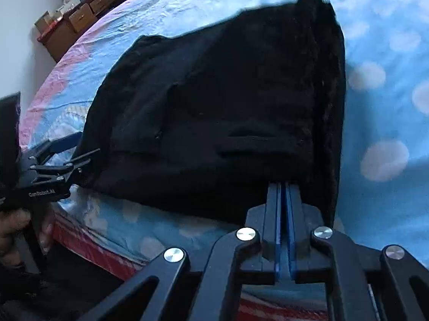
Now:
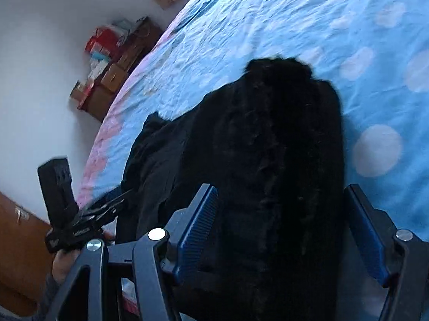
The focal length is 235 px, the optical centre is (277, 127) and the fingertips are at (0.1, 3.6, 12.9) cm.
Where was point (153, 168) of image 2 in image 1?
[153, 69]
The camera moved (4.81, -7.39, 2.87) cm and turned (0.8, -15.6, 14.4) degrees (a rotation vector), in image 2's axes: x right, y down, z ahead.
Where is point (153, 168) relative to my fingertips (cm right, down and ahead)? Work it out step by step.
Same point in image 1: (153, 69)
Lens distortion: too large to triangulate
Depth by eye ~ 20.9 cm
Right of the camera ~ -12.5 cm
Down from the camera ~ 4.2 cm
Offset = (right, down, depth) - fingertips = (-12.5, 4.2, 20.9) - (0.1, 3.6, 12.9) = (-12.6, 0.6, 8.0) cm
Between the fingers? no
